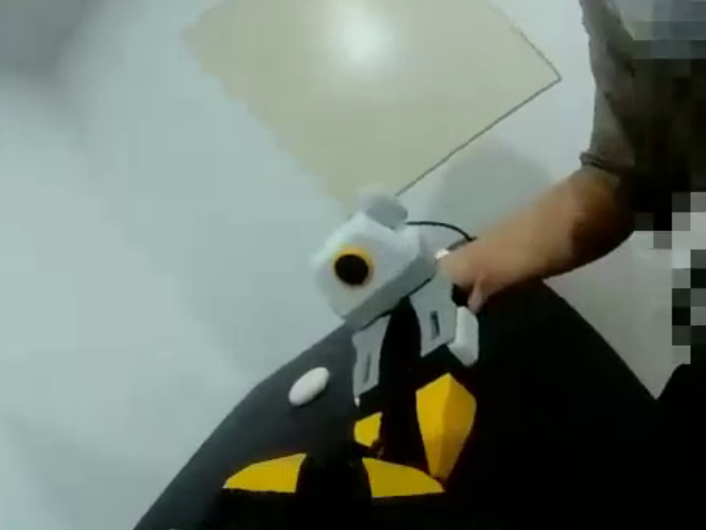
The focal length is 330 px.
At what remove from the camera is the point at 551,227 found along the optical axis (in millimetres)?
251

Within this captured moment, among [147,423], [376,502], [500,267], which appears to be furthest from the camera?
[147,423]

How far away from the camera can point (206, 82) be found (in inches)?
26.44

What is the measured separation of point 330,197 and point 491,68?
1.474 ft

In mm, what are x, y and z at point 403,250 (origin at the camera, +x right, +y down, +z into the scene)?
(33, -10, 213)

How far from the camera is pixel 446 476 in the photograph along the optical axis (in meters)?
0.117

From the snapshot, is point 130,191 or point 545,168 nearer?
point 545,168

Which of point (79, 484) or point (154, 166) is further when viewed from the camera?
point (154, 166)

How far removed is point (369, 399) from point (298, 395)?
239 millimetres

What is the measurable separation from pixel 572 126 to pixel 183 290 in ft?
3.405

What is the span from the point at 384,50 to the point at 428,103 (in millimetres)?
149

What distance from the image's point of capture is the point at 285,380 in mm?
620

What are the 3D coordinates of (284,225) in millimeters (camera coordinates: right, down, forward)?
(-153, -90, 722)

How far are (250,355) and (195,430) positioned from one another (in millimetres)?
261

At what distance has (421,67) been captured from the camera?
1.898ft

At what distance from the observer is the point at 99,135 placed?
75.9cm

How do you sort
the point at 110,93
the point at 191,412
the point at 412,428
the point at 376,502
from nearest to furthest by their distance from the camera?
the point at 376,502 < the point at 412,428 < the point at 191,412 < the point at 110,93

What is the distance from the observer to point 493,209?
0.620 m

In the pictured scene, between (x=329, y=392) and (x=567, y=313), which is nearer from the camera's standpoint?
(x=567, y=313)

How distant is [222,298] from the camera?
2.628ft

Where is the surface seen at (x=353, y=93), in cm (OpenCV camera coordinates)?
(0.6, -36.0, 62.2)

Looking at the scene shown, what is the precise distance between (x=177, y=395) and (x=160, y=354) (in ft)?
0.357

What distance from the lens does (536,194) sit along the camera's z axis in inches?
23.21
